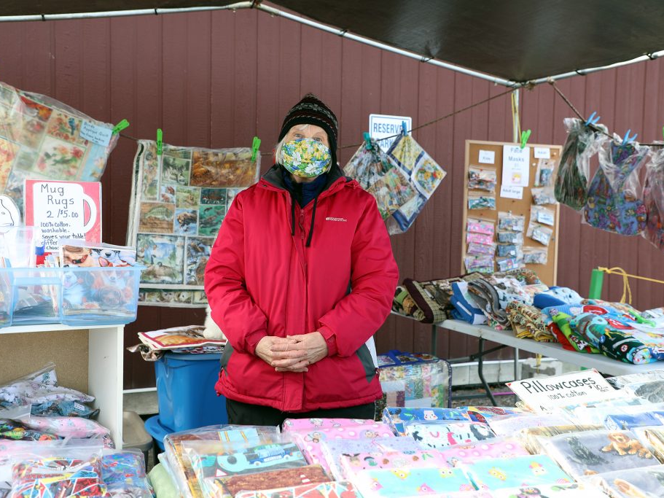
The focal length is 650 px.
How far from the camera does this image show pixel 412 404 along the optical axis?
3.39 meters

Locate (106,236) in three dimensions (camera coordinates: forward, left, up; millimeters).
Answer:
(4094, 1418, 78)

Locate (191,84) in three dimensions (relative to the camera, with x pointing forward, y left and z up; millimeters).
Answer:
(4262, 924, 1082)

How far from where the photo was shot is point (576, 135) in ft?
12.4

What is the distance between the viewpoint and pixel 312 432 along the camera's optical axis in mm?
1374

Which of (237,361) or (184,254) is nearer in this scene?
(237,361)

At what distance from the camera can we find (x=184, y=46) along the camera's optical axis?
4.23 metres

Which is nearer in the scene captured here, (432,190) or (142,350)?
(142,350)

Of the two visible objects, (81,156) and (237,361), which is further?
(81,156)

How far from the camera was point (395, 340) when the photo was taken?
5.02 metres

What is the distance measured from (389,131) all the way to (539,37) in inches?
77.3

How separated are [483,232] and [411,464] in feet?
11.7

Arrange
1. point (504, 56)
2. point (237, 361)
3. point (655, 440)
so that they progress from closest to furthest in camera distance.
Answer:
point (655, 440)
point (237, 361)
point (504, 56)

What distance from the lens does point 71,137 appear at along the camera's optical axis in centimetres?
306

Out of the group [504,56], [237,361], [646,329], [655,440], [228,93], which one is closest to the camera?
[655,440]

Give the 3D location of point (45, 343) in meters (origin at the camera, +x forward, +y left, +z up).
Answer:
(2.17, 0.96, -0.31)

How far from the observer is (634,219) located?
3.58 metres

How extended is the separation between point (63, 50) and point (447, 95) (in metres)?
2.78

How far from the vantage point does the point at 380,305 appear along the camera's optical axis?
80.3 inches

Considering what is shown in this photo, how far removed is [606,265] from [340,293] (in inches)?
177

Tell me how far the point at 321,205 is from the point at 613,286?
182 inches

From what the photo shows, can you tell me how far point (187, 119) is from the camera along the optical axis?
4.27 m

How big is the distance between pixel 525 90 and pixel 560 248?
1.38 metres
